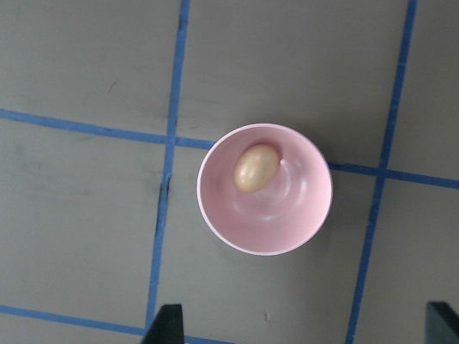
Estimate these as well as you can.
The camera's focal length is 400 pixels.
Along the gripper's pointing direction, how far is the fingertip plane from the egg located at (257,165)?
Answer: 270 mm
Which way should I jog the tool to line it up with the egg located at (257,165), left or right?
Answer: Left
